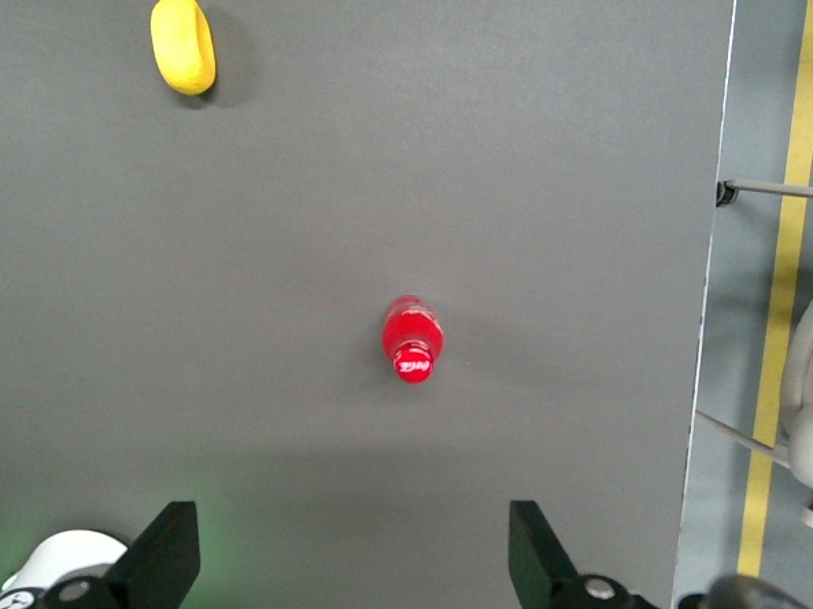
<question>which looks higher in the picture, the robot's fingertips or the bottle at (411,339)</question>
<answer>The bottle at (411,339).</answer>
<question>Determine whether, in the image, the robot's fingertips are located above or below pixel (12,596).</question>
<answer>Above.</answer>
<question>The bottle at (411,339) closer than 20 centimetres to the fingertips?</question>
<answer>No.</answer>
